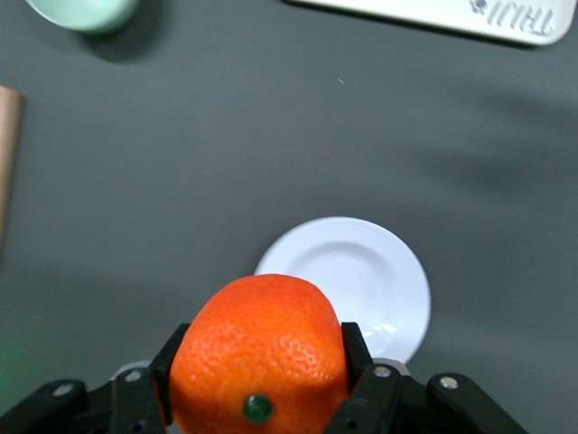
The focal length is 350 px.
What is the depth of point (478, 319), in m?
0.469
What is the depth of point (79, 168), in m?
0.463
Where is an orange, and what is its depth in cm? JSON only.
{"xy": [259, 353], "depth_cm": 11.5}
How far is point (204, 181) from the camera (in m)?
0.462
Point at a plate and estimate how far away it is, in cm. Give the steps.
Location: (360, 276)
Edge pixels: (290, 229), (427, 327)
Span in pixels = √((427 - 290)² + (327 - 229)²) = 168 px
Actual span ≈ 21.3 cm
Depth = focal length · actual span / span in pixels = 350 · 21.3 / 168 = 44.4 cm
